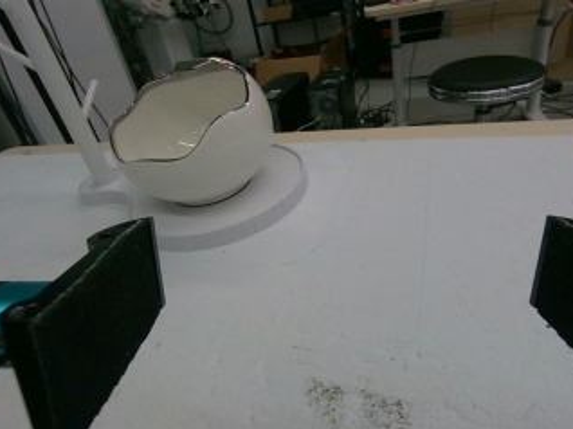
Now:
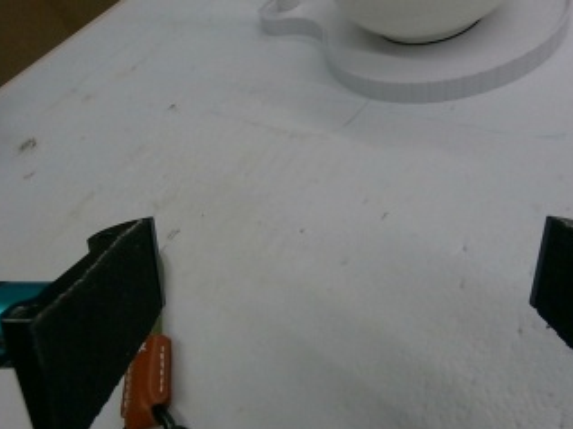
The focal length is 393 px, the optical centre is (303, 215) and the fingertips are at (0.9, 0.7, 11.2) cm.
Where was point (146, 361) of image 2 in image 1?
out of view
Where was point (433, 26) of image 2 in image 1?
[213, 190]
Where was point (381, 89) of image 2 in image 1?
[171, 242]
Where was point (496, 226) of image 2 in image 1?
[243, 337]
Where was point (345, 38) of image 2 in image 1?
[147, 205]
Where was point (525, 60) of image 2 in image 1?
[275, 210]
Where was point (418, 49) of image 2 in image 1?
[203, 209]
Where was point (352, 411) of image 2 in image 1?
out of view
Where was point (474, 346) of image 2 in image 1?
out of view
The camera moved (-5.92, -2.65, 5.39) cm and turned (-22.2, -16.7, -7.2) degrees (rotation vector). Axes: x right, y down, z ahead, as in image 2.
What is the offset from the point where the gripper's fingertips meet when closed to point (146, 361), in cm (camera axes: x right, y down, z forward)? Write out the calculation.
Match in image 1: out of view, so can't triangulate
Depth by eye: about 17.8 cm
Right of the camera = (x - centre x) * depth / focal length = (146 - 303) * 17.8 / 393 = -7.1 cm
Down from the camera = (y - centre y) * depth / focal length = (361 - 215) * 17.8 / 393 = 6.6 cm
Offset = (right, down, depth) - fingertips = (-7.1, 6.6, 17.8) - (0.9, 0.7, 11.2) = (-8.0, 5.9, 6.6) cm
If I closed now, would that point be between the fingertips? no
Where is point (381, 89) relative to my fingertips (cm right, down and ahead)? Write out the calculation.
Match in image 1: (171, 242)
Lens distortion: small
Corrected for the turn = (171, 242) rotated by (22.2, 16.7, 7.2) degrees = (295, 77)
Disparity in x = 295 - 381 = -86 px
Pixels from centre = 295 - 303 = -8 px
Depth = (focal length * move right - pixels from centre * move ahead) / disparity = (393 * (-5.92) - (-8) * 5.39) / (-86) = (-2326.56 - (-43.12)) / (-86) = -2283.44 / (-86) = 26.6 cm
Right of the camera = (x - centre x) * depth / focal length = (381 - 303) * 26.6 / 393 = 5.3 cm
Down from the camera = (y - centre y) * depth / focal length = (89 - 215) * 26.6 / 393 = -8.5 cm
Offset = (right, down, depth) - fingertips = (5.3, -8.5, 26.6) - (0.9, 0.7, 11.2) = (4.4, -9.2, 15.4) cm
If I closed now, would that point be between the fingertips? no
